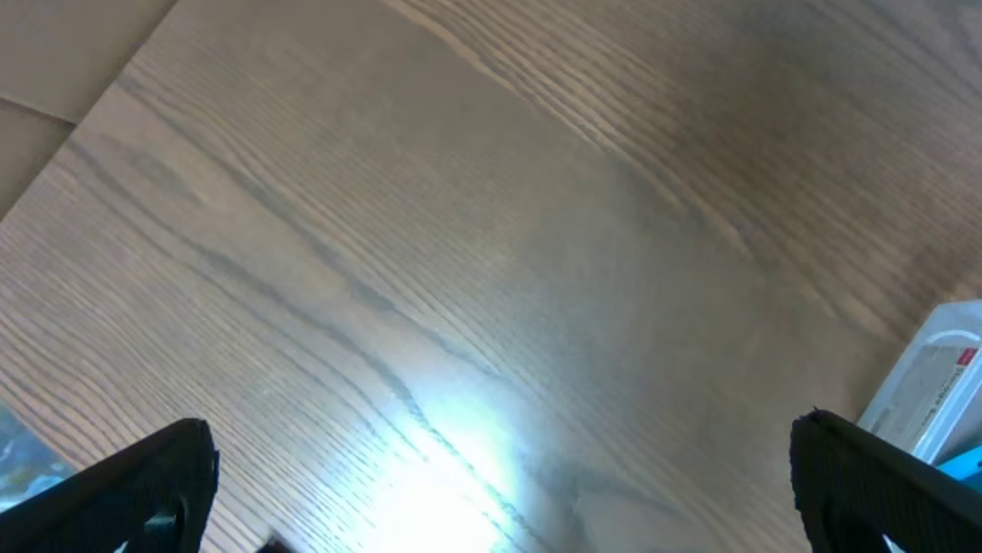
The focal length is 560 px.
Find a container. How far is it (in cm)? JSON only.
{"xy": [977, 379], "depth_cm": 30.5}
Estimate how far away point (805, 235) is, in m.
0.418
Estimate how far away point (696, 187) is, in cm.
42.8
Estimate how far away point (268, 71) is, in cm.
46.8
